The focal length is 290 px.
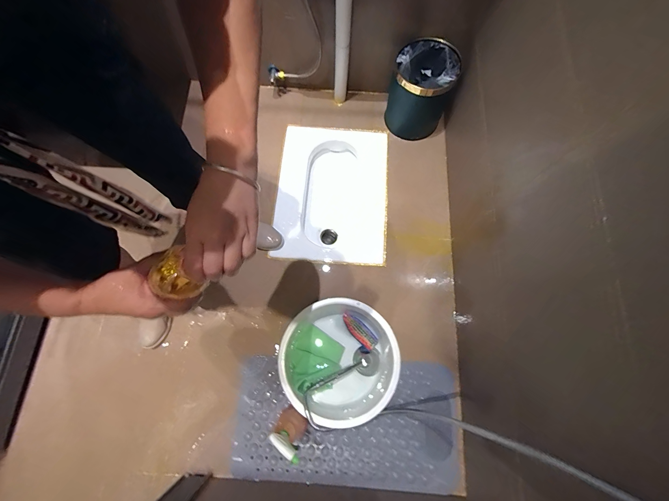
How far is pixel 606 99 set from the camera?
0.506m

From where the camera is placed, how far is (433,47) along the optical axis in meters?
1.005

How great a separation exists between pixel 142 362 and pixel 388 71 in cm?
141.3

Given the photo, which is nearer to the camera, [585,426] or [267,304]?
[585,426]

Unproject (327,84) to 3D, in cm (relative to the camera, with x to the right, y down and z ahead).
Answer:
(-3.0, -69.4, 120.0)

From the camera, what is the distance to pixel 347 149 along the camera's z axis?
1.239 meters

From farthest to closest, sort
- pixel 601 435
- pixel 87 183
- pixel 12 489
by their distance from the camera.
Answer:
pixel 12 489 → pixel 601 435 → pixel 87 183

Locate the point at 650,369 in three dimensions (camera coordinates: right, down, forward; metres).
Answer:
(0.607, 0.230, 0.552)

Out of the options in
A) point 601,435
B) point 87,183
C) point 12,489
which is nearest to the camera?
point 87,183

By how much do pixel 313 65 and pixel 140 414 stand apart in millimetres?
1355

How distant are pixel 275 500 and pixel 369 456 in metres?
0.294

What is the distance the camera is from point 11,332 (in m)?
0.889

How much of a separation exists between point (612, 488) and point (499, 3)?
1137 mm

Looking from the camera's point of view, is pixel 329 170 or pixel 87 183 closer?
pixel 87 183

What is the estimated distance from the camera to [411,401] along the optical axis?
928 millimetres

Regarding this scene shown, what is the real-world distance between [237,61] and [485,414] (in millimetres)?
1020

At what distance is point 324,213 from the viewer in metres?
1.278

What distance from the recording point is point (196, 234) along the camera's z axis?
29.9 cm

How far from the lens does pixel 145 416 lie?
93.1 cm

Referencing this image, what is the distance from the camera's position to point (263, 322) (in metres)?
1.010

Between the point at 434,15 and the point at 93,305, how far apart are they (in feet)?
4.174

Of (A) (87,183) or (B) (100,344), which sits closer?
(A) (87,183)

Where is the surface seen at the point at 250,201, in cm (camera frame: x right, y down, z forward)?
(-9.3, -5.4, 31.9)
